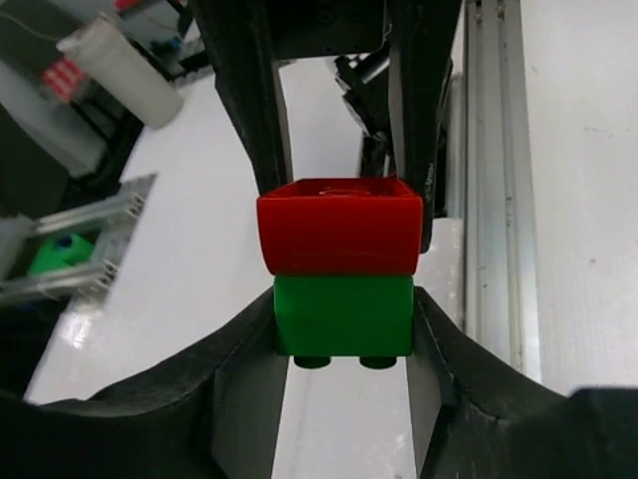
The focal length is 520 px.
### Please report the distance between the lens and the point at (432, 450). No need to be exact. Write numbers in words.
eight centimetres

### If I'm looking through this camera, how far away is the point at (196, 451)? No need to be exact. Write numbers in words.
seven centimetres

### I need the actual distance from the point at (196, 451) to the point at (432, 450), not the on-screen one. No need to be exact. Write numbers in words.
three centimetres

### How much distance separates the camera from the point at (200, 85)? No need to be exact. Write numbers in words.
ninety-six centimetres

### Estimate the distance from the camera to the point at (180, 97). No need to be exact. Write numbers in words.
ninety-five centimetres

